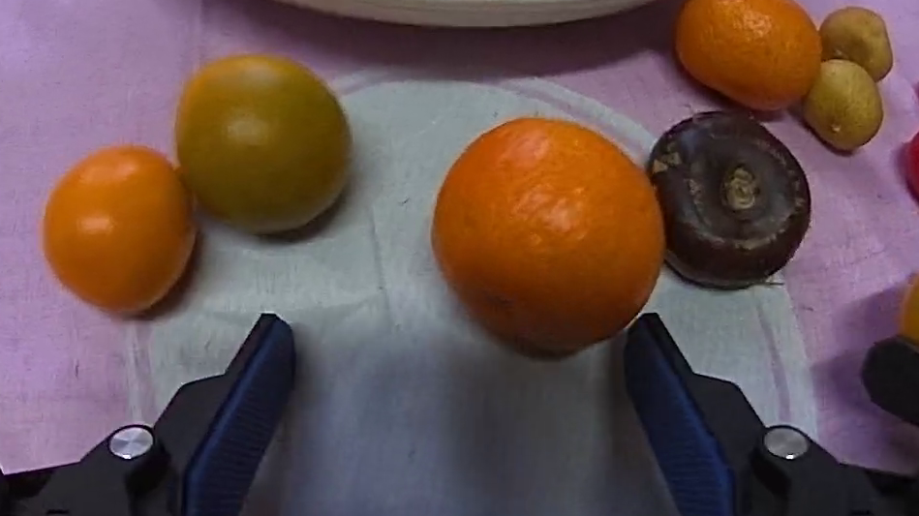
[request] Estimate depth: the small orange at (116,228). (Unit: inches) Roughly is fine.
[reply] Somewhere near 4 inches.
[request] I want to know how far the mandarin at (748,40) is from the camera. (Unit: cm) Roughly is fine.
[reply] Depth: 14 centimeters.
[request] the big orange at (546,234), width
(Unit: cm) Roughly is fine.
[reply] Close to 4 centimeters.
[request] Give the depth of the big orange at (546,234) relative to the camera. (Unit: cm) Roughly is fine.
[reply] Looks like 10 centimeters.
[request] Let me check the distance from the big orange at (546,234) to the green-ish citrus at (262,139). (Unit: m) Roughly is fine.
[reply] I'd say 0.06 meters.
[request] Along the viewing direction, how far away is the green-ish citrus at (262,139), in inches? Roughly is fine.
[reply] Roughly 4 inches.
